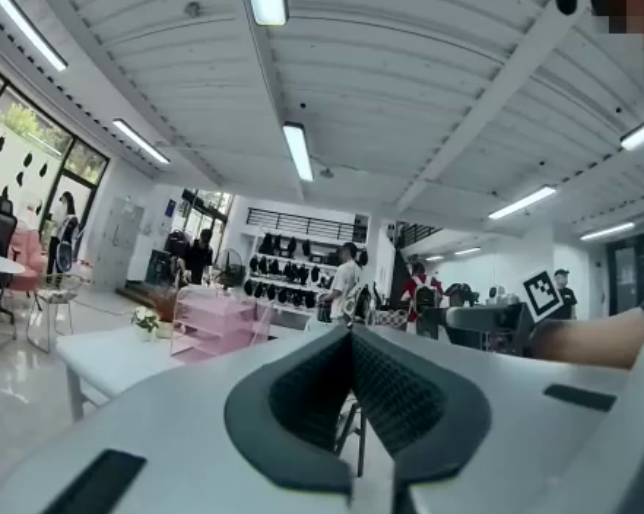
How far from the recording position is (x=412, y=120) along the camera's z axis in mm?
1842

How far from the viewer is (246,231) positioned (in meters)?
6.690

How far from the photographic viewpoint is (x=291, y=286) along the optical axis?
3652 millimetres

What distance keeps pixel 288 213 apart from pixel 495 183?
5.384 metres

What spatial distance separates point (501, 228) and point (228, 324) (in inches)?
215.39

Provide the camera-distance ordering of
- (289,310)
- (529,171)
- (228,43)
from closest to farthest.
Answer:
(228,43) → (529,171) → (289,310)

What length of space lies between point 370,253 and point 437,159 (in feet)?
7.250

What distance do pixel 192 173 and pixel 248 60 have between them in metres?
3.560

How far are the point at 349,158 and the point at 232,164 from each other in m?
2.196

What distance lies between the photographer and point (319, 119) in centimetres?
213.2

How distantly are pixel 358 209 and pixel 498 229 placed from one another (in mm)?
3259

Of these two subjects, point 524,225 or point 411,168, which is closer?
point 411,168

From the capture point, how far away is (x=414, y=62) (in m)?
1.195

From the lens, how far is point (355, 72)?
1.433 m

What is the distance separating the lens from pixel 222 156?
344.3 centimetres

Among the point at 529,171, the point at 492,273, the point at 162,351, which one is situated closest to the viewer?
the point at 162,351

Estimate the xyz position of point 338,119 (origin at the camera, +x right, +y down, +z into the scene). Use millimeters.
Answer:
(144, -1473, 2071)

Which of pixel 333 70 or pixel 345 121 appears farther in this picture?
pixel 345 121

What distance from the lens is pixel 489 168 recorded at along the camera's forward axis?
2.243m

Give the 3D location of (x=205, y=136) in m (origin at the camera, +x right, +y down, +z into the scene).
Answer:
(-1.792, -1.726, 2.834)

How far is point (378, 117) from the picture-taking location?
1.920m

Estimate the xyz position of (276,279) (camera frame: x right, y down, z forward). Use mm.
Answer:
(-756, 384, 3712)

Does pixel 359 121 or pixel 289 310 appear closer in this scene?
pixel 359 121
